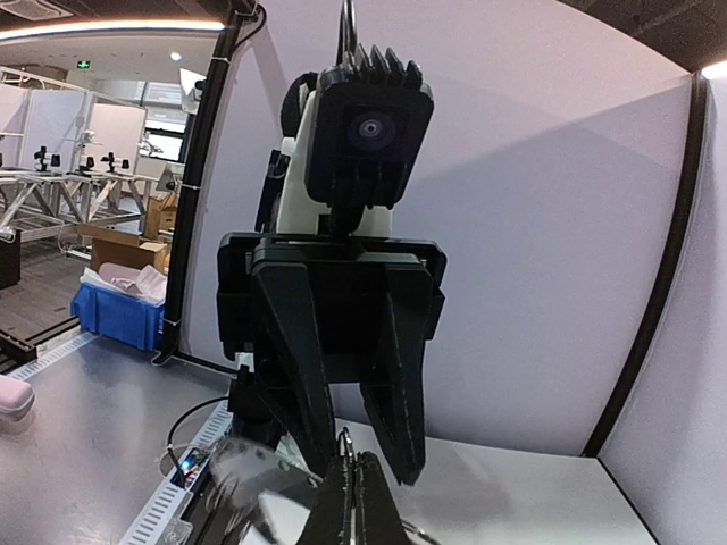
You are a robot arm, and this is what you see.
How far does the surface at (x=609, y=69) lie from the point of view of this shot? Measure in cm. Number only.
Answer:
61.0
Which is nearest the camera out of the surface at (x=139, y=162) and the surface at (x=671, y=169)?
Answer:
surface at (x=671, y=169)
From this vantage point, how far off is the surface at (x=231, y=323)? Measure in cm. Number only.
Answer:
18.0
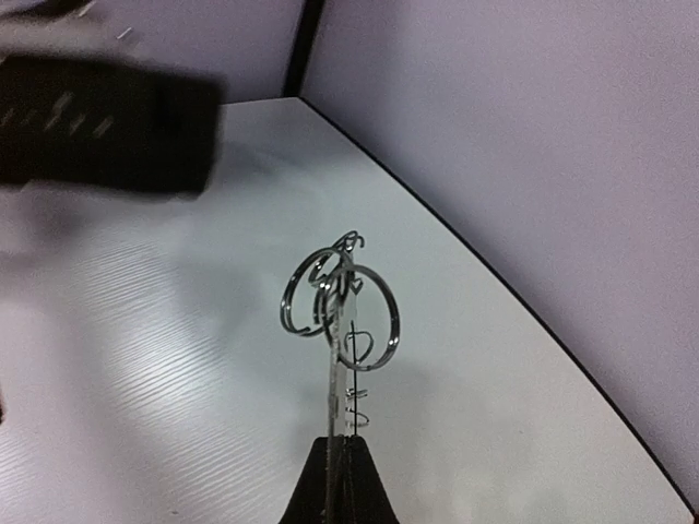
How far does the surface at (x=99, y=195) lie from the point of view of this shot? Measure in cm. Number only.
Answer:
40.9
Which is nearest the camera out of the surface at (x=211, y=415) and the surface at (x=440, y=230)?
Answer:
surface at (x=211, y=415)
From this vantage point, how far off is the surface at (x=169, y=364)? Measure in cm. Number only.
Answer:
30.5
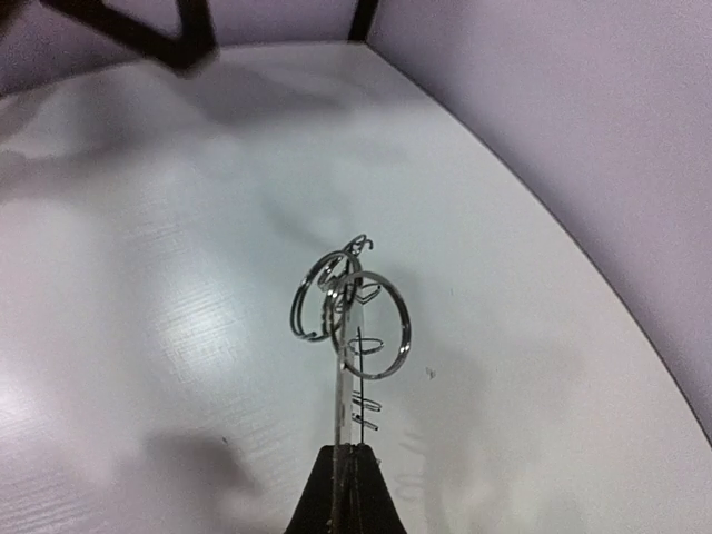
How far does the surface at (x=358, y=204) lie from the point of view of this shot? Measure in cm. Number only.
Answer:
43.6
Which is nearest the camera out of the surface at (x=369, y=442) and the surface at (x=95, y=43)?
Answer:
surface at (x=369, y=442)
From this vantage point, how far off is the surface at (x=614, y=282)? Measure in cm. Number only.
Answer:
45.8
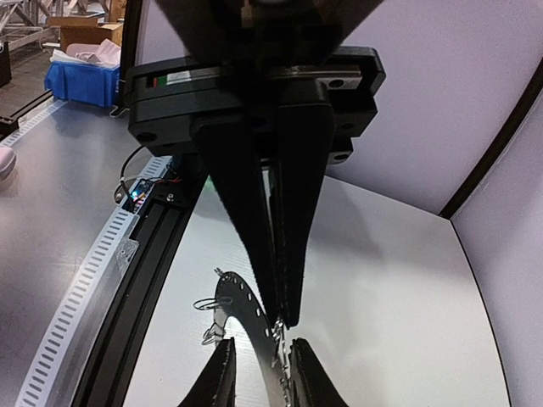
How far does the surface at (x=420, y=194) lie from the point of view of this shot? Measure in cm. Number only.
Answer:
79.2
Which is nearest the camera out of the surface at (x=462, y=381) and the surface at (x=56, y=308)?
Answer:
surface at (x=56, y=308)
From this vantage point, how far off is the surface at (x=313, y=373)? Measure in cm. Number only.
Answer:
6.9
